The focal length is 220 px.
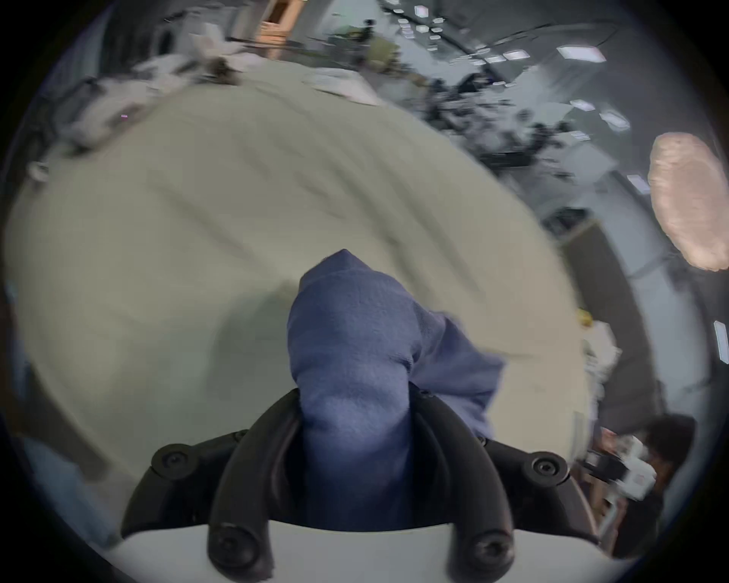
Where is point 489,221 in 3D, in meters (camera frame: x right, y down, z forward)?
(0.310, -0.178, 0.461)

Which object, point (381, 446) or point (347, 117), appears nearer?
point (381, 446)

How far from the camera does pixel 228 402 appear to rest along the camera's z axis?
0.417 feet

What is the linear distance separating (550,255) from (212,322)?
109.4 centimetres

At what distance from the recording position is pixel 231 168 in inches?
8.20

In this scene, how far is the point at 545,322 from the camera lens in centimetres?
39.3

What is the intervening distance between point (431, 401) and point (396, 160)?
439mm

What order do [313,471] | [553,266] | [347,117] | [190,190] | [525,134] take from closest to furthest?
[313,471] < [190,190] < [347,117] < [553,266] < [525,134]

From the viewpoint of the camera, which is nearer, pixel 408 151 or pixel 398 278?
pixel 398 278

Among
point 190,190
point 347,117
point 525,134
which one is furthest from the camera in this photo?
point 525,134

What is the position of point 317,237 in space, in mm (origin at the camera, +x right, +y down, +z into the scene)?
(-50, -58, 220)

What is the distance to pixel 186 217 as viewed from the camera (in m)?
0.163

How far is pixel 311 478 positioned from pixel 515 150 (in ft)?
10.112

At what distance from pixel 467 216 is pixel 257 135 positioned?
0.424 m

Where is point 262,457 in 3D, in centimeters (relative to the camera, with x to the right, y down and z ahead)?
(-3.2, 5.2, 4.9)

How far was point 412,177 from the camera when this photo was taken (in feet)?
1.235

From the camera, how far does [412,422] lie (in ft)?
0.250

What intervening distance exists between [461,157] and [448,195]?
0.457 m

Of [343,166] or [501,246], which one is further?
[501,246]

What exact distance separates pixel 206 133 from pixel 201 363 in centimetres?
34.1

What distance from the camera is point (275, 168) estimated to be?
238 millimetres

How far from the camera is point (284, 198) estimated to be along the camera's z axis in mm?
223

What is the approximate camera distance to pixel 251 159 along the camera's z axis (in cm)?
22.7
